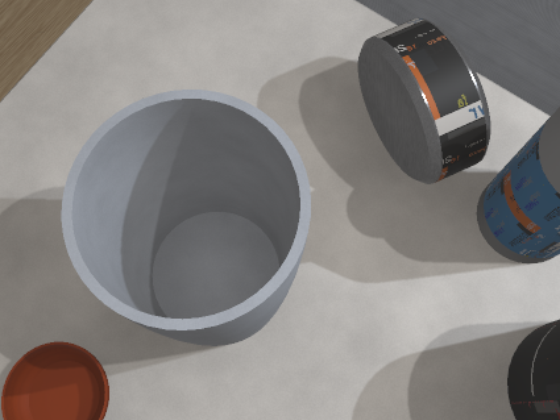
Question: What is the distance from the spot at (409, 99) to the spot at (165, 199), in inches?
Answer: 5

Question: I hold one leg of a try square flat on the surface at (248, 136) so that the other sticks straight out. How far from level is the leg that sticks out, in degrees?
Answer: 1

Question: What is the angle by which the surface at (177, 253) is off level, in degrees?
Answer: 0

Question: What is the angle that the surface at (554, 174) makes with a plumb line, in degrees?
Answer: 0

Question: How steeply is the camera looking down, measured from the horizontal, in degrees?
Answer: 74

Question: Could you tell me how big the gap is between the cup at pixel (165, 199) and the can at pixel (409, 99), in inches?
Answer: 3

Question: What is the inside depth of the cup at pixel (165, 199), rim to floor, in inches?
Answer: 5

